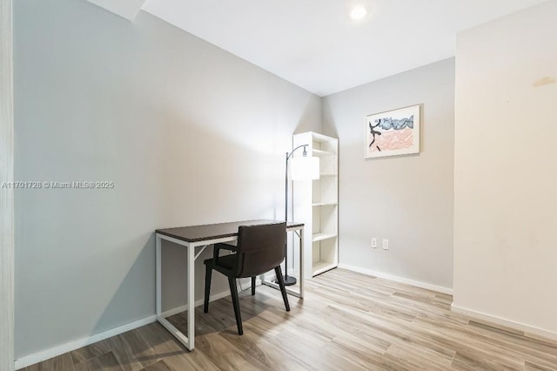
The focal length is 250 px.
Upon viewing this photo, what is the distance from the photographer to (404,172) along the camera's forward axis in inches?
115

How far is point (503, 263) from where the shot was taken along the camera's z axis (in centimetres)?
199

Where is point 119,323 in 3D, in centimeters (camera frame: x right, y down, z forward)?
(-117, 102, 185)

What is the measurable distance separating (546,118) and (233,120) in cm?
256

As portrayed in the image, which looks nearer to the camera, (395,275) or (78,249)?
(78,249)

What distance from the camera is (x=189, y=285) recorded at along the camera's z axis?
1.68 meters

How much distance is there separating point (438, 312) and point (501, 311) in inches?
17.4

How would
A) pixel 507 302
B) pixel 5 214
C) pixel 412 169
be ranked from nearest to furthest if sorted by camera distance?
1. pixel 5 214
2. pixel 507 302
3. pixel 412 169

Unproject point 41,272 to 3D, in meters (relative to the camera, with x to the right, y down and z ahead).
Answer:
(-1.46, 0.53, 1.54)

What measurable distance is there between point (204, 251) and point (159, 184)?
2.50ft

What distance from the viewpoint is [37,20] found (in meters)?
1.53

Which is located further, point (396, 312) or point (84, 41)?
point (396, 312)

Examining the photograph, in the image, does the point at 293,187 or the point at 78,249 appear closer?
the point at 78,249

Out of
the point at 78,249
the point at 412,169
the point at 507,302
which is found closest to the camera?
the point at 78,249

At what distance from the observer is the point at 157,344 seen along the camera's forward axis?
172 centimetres

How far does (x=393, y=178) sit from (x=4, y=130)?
10.8ft

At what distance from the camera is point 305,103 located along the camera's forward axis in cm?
347

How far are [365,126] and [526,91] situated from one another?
153 centimetres

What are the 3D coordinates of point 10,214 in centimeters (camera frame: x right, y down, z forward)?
(-147, 16, 137)

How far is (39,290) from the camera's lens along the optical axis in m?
1.53

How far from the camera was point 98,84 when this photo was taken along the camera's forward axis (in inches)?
69.1

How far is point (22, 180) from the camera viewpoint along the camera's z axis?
1.48 meters

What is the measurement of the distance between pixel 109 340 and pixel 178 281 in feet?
1.91
